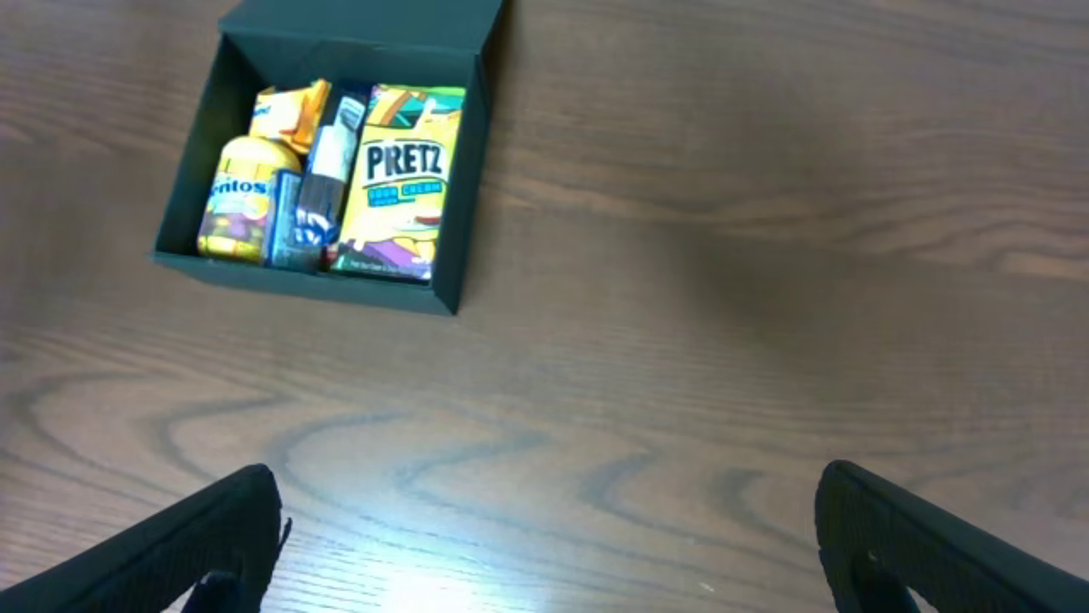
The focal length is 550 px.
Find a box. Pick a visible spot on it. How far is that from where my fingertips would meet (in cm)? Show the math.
Where the fingertips would meet: at (538, 506), depth ≈ 9.5 cm
Box: at (371, 41), depth ≈ 39.9 cm
Forward = object depth - fingertip depth = 39.9 - 9.5 = 30.4 cm
Right of the fingertips ≈ -12.2 cm
Down from the fingertips ≈ -22.6 cm
Total distance = √(forward² + right² + down²) = √(30.4² + (-12.2)² + (-22.6)²) = 39.8 cm
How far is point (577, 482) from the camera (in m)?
0.403
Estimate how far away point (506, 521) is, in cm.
39.7
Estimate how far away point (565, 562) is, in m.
0.390
